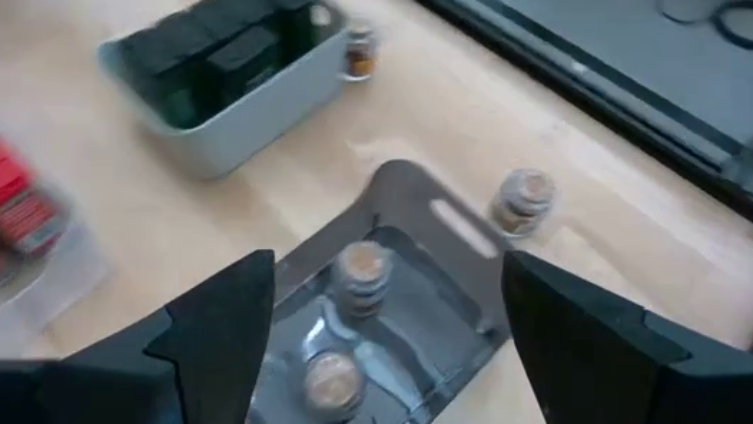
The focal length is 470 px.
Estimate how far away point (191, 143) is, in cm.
36.2
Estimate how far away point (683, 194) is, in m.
0.416
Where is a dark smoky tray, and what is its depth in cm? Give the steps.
Position in the image: (420, 347)
Opposite edges: (285, 258), (444, 407)
Apparent size = √((444 − 285)² + (407 − 258)²) = 218 px
Actual size ≈ 16.1 cm
Depth = focal length × actual size / apparent size = 470 × 16.1 / 218 = 34.7 cm
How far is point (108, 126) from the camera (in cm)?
45.0
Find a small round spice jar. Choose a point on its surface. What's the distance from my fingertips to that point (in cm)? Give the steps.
Where the fingertips would meet: at (391, 267), depth ≈ 10.9 cm
Small round spice jar: at (521, 205), depth ≈ 35.3 cm
Ahead = object depth − fingertip depth = 35.3 − 10.9 = 24.4 cm
Right of the fingertips ≈ 12.3 cm
Down from the fingertips ≈ -0.5 cm
Total distance = √(ahead² + right² + down²) = √(24.4² + 12.3² + (-0.5)²) = 27.3 cm
